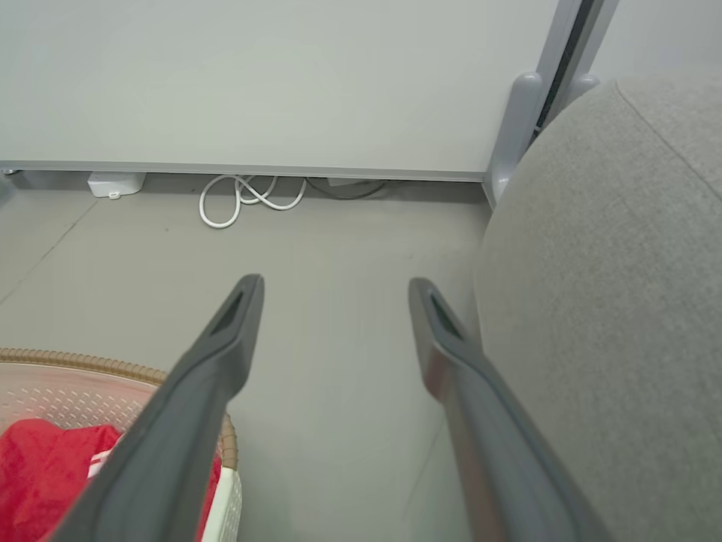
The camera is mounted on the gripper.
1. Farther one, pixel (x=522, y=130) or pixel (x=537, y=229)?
pixel (x=522, y=130)
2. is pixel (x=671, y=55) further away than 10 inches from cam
Yep.
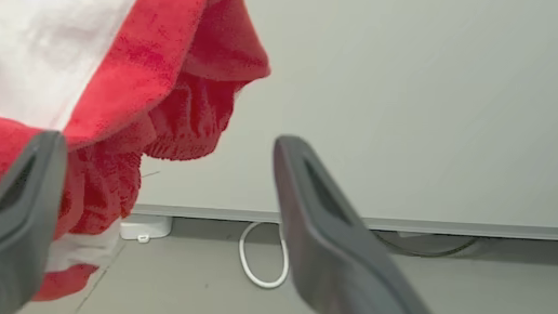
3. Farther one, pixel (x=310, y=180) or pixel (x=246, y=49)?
pixel (x=246, y=49)
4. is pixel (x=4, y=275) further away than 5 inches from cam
Nope.
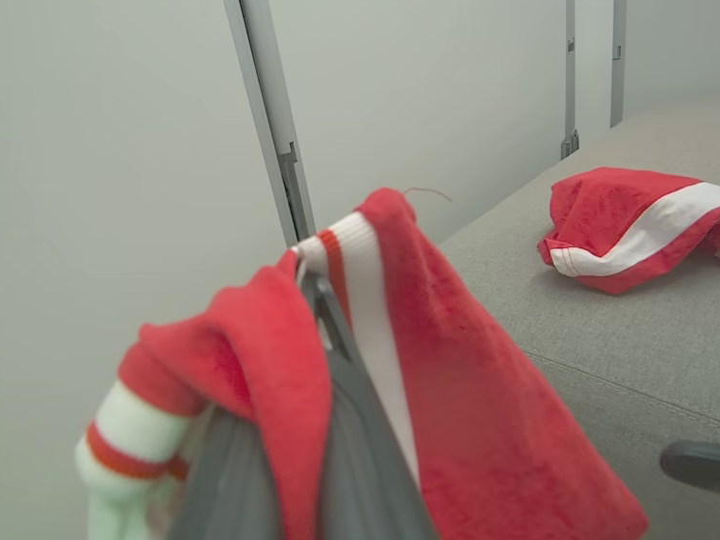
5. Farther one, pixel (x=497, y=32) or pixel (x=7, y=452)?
pixel (x=497, y=32)
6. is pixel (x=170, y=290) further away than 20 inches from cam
Yep.
